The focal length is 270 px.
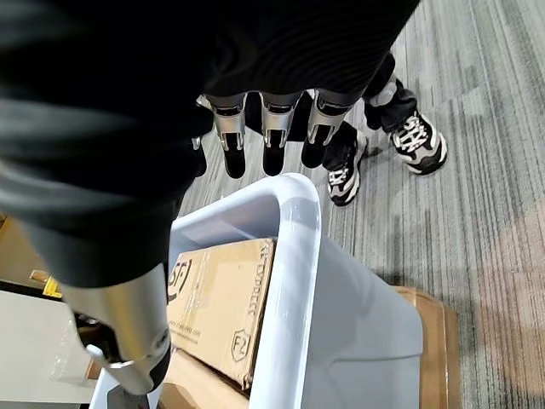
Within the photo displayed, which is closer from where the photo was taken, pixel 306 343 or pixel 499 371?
pixel 306 343

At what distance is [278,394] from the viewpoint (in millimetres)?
137

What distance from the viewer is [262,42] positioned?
62 millimetres

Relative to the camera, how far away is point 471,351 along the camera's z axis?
1.459ft

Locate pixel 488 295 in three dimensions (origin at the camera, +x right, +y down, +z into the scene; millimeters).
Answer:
(393, 133, 459)

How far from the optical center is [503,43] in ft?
1.930

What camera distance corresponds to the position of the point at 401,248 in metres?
0.587

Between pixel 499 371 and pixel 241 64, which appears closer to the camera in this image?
pixel 241 64

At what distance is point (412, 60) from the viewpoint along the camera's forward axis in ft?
2.446

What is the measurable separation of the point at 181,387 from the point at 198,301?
0.091 m

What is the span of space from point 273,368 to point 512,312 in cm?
49.7

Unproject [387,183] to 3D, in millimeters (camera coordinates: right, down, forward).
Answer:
(317, -84, 667)

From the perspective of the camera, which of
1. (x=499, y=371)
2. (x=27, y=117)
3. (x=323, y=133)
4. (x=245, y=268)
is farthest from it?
(x=499, y=371)

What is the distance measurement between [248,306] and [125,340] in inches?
6.69

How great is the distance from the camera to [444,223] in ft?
1.795

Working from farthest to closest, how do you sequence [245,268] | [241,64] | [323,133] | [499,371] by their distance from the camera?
[499,371] → [245,268] → [323,133] → [241,64]

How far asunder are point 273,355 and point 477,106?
71.9cm

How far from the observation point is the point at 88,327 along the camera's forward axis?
0.205 ft

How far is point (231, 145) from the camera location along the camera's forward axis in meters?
0.157

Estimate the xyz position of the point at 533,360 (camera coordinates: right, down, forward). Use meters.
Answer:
(0.406, 0.211, 0.387)

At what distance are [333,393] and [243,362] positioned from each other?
0.069m

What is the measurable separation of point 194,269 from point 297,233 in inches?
8.75

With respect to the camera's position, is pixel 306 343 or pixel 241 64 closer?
pixel 241 64
